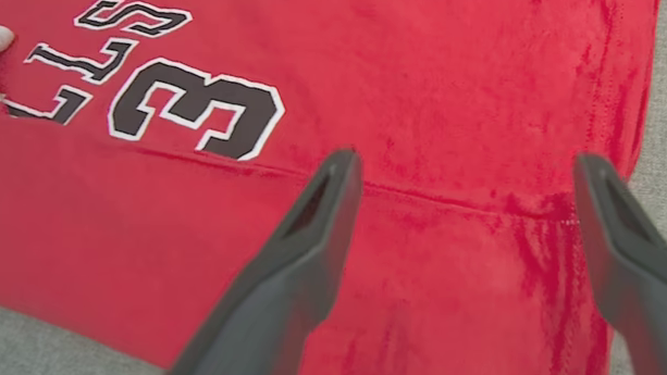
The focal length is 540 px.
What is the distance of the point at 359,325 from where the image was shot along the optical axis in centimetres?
18.0

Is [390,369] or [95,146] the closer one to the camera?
[390,369]

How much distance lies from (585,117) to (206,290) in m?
0.15

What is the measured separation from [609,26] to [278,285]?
189mm

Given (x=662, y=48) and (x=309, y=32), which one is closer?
(x=662, y=48)

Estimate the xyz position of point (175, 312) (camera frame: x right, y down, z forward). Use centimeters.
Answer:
(-5.3, 4.2, 20.6)

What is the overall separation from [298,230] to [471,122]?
129mm

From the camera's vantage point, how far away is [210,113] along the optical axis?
24.5 cm

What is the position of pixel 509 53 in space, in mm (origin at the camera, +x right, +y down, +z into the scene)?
(72, -55, 210)

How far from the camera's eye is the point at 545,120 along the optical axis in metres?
0.19

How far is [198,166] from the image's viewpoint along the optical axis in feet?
0.76

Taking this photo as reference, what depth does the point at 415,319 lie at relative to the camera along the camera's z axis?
17.4 centimetres

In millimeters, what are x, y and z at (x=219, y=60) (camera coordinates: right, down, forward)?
(-53, -60, 262)

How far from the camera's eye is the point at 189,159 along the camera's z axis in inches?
9.24

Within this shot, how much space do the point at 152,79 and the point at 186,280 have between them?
0.10 m

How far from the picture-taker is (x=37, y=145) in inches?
10.60

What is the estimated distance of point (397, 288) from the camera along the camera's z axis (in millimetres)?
180

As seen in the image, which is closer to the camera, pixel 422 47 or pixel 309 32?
pixel 422 47

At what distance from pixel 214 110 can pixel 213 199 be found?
1.80 inches

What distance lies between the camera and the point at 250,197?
0.22m

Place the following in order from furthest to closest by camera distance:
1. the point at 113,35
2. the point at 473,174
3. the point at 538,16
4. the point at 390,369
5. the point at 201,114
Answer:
the point at 113,35 > the point at 201,114 > the point at 538,16 > the point at 473,174 > the point at 390,369

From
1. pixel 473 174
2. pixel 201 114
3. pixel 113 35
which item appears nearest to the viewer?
pixel 473 174

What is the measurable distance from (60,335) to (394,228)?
0.13 m
